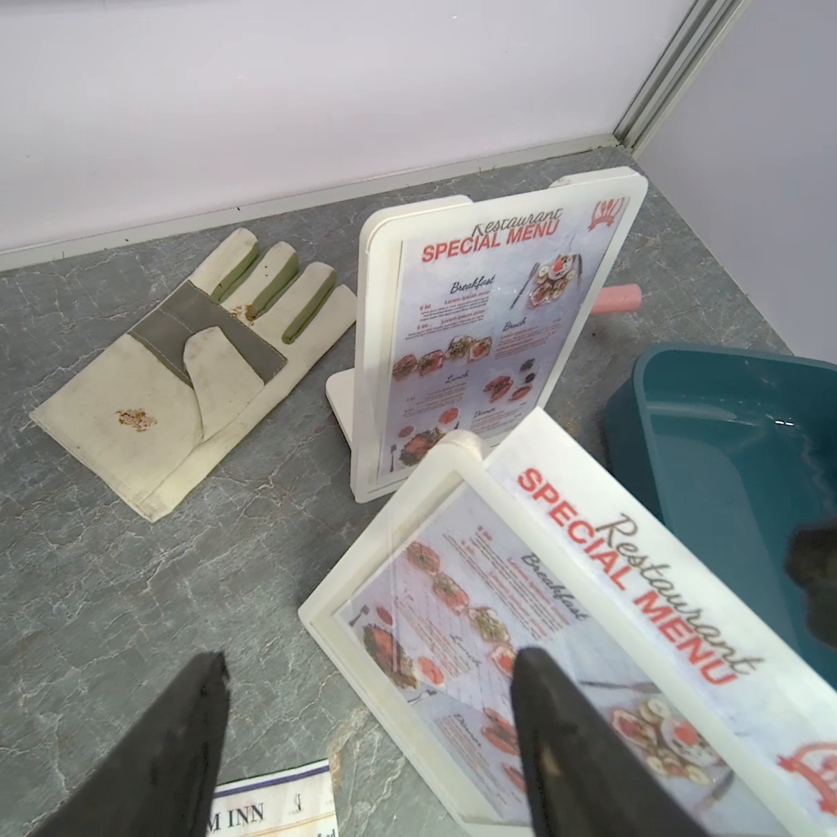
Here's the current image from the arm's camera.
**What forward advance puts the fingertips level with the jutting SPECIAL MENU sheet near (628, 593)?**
about 39 millimetres

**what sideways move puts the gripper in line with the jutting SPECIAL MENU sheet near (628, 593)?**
right: 79 millimetres

